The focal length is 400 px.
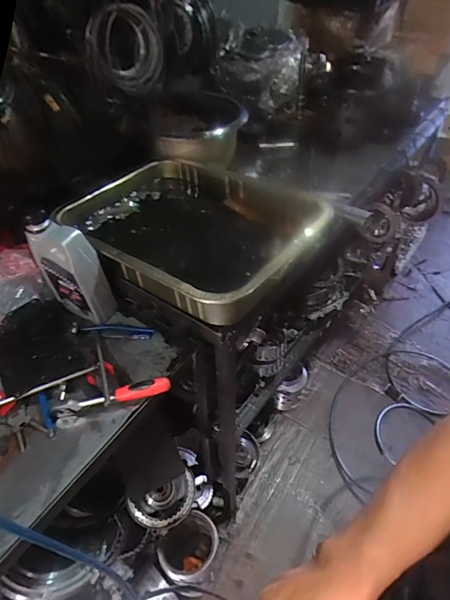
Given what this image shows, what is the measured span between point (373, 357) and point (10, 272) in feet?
4.291

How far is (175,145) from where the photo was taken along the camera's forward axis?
1.012 meters

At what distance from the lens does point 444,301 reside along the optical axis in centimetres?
174.4

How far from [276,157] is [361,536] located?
100.7 centimetres

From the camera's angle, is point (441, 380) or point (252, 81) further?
point (441, 380)

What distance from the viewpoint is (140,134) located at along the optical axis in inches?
38.19

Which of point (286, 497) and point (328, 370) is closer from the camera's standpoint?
point (286, 497)

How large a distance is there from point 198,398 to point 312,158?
2.309ft

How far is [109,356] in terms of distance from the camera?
28.69 inches

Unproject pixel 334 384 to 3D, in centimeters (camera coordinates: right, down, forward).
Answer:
(41.6, 32.3, 152.9)

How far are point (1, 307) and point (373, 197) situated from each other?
0.921 meters

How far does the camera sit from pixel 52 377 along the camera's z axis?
0.675m

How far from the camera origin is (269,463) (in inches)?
53.39

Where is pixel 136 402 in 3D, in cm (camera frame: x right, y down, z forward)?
(-14.3, 16.6, 64.2)

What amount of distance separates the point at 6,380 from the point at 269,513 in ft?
3.085

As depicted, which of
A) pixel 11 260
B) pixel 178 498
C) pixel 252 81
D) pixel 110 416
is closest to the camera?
pixel 110 416

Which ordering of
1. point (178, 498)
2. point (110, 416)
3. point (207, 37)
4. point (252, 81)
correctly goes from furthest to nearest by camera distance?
point (252, 81) > point (207, 37) > point (178, 498) > point (110, 416)

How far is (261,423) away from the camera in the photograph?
1.423 m

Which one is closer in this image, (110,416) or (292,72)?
(110,416)

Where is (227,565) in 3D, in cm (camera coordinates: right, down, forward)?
(0.7, 77.8, 116.3)

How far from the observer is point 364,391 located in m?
1.498

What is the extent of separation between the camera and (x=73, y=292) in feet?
2.442

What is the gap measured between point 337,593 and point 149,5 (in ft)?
3.657
